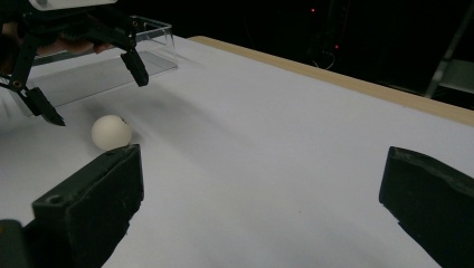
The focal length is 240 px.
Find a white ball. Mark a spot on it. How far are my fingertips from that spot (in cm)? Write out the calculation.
Where the fingertips would meet: pixel (255, 152), depth ≈ 11.2 cm
White ball: pixel (111, 132), depth ≈ 24.6 cm
Ahead = object depth − fingertip depth = 24.6 − 11.2 = 13.4 cm
Right of the fingertips ≈ -13.6 cm
Down from the fingertips ≈ -1.1 cm
Straight-line distance = √(ahead² + right² + down²) = √(13.4² + (-13.6)² + (-1.1)²) = 19.1 cm
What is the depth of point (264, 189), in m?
0.22
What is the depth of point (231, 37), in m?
1.48
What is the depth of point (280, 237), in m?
0.18
